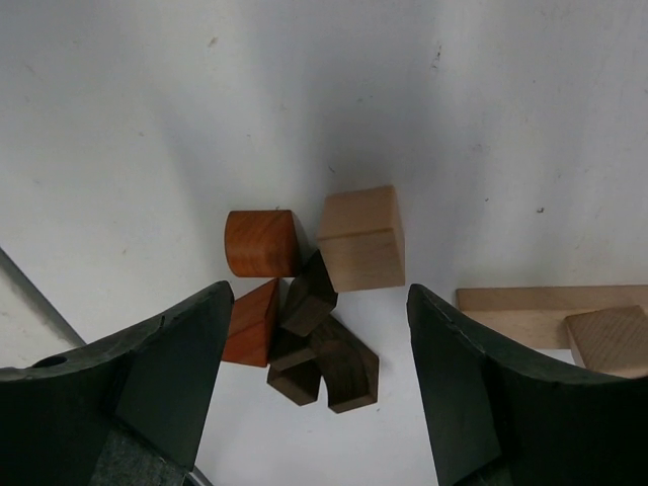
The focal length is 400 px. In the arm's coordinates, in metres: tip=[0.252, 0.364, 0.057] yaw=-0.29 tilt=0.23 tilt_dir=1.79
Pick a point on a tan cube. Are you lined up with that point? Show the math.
Tan cube: at (360, 242)
Where the gripper would land: (322, 270)
Offset right in the image ≈ 0.014 m
Offset up in the image ≈ 0.016 m
Image right, in the arm's axes = (cos(yaw), sin(yaw)) = (cos(-0.29), sin(-0.29)) = (0.958, -0.286)
Image up, in the arm's axes = (-sin(yaw), cos(yaw)) = (0.286, 0.958)
Move = offset right * image right + offset up * image up = 0.014 * (0.958, -0.286) + 0.016 * (0.286, 0.958) = (0.018, 0.011) m
Target = tip + move = (0.252, 0.364) + (0.018, 0.011) = (0.270, 0.375) m
Distance to move = sqrt(0.018^2 + 0.011^2) = 0.021 m
Lined up (within 0.02 m)? 0.021 >= 0.02, so no
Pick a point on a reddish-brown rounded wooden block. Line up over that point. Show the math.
Reddish-brown rounded wooden block: at (261, 248)
Where the gripper would land: (322, 270)
Offset right in the image ≈ -0.029 m
Offset up in the image ≈ -0.004 m
Image right, in the arm's axes = (cos(yaw), sin(yaw)) = (cos(-0.29), sin(-0.29)) = (0.958, -0.286)
Image up, in the arm's axes = (-sin(yaw), cos(yaw)) = (0.286, 0.958)
Move = offset right * image right + offset up * image up = -0.029 * (0.958, -0.286) + (-0.004) * (0.286, 0.958) = (-0.029, 0.004) m
Target = tip + move = (0.252, 0.364) + (-0.029, 0.004) = (0.223, 0.368) m
Distance to move = sqrt((-0.029)^2 + 0.004^2) = 0.029 m
Lined up to begin with (within 0.02 m)? 0.029 >= 0.02, so no
